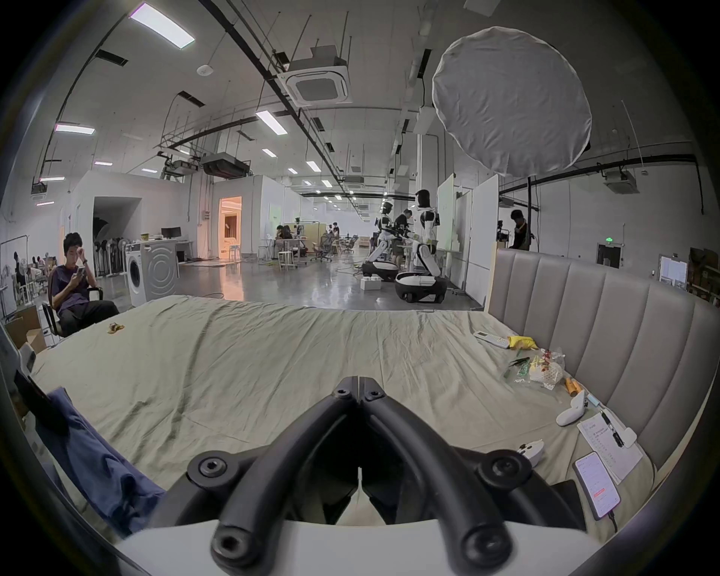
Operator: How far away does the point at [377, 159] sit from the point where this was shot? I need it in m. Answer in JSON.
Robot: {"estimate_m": 6.91}
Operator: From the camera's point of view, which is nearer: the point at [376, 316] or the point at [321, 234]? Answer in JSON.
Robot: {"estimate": "point at [376, 316]"}
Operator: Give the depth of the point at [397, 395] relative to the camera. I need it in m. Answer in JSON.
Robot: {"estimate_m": 0.45}
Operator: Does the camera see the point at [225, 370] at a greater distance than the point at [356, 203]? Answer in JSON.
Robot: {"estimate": false}
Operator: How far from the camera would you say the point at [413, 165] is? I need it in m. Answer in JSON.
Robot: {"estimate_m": 6.35}
